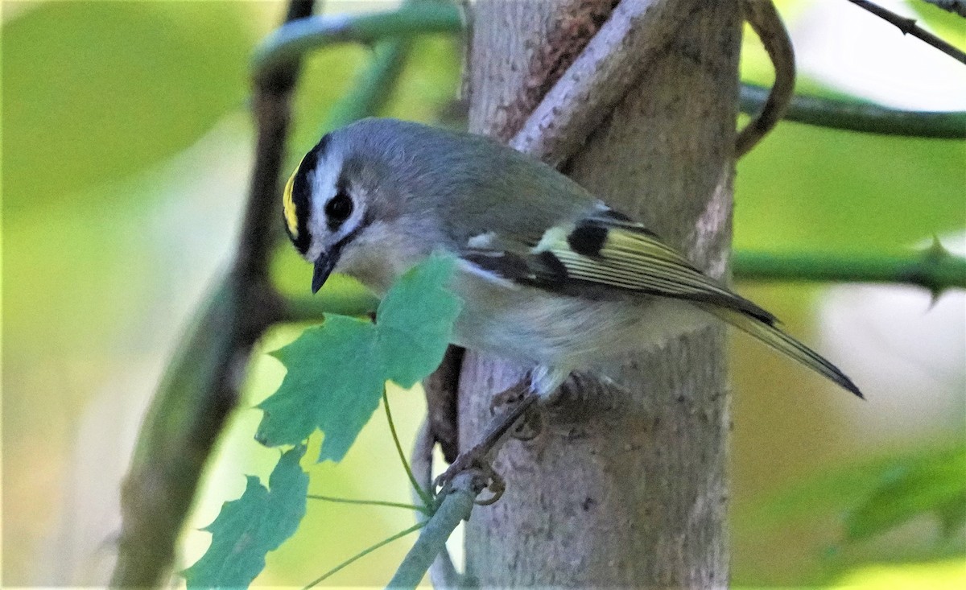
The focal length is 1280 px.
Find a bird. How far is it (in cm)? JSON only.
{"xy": [509, 248], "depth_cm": 18.5}
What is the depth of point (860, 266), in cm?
20.1
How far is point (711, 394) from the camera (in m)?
0.18
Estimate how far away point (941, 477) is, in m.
0.17
